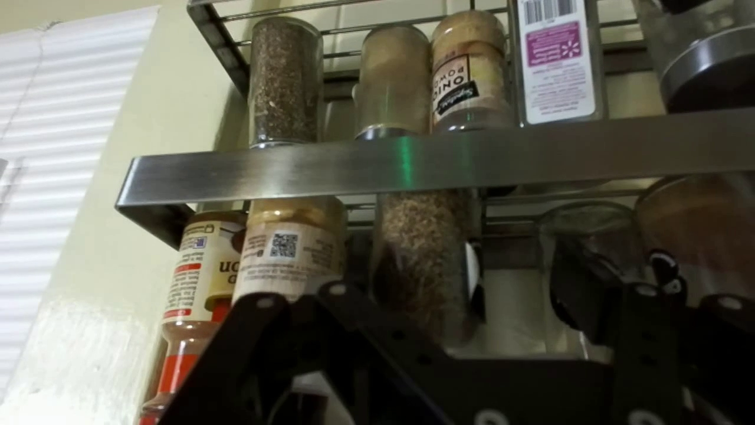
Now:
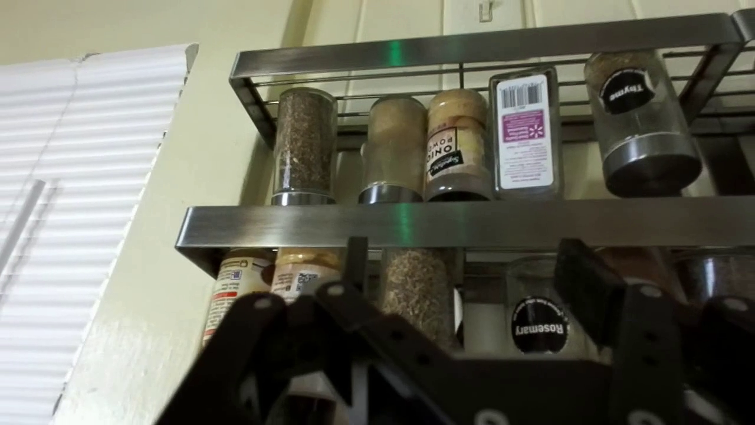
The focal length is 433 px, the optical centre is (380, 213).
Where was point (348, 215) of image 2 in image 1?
[335, 155]
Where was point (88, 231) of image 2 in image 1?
[55, 213]
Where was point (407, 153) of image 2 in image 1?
[408, 91]
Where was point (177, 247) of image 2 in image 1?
[118, 206]
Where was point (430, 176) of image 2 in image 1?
[438, 115]
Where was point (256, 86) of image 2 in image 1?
[223, 21]
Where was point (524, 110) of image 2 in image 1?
[553, 24]
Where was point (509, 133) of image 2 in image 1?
[535, 54]
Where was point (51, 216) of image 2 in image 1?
[15, 198]
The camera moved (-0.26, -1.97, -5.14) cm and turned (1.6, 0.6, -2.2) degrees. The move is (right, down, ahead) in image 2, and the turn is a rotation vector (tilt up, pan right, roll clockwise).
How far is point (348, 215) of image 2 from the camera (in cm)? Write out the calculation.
Same point in image 1: (335, 155)
Lens distortion: small
Without the rotation = (335, 155) rotated by (-1.6, -0.6, 2.2) degrees = (333, 165)
Parallax in y = 165 - 215 = -50 px
Pixels from centre = 165 - 213 = -48 px
Depth = (focal length · move down - pixels from centre · move ahead) / parallax = (433 · (-1.97) - (-48) · (-5.14)) / (-50) = (-853.01 - 246.72) / (-50) = -1099.73 / (-50) = 22.0 cm
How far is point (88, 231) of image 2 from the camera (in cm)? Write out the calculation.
Same point in image 1: (55, 213)
Lens distortion: small
Without the rotation = (55, 213) rotated by (-1.6, -0.6, 2.2) degrees = (48, 212)
Parallax in x = 48 - 88 = -40 px
Pixels from centre = 48 - 380 = -332 px
Depth = (focal length · move right - pixels from centre · move ahead) / parallax = (433 · (-0.26) - (-332) · (-5.14)) / (-40) = (-112.58 - 1706.48) / (-40) = -1819.06 / (-40) = 45.5 cm
